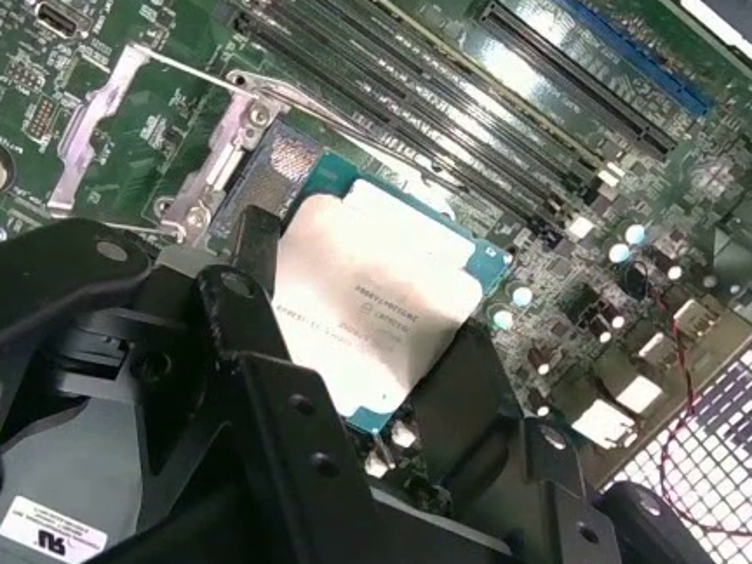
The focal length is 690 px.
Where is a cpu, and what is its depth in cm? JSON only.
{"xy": [376, 302], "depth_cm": 14.4}
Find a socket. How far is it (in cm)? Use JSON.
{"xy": [265, 180], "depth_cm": 26.3}
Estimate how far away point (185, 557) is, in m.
0.068
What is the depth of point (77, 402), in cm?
10.1
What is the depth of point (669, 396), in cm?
28.1
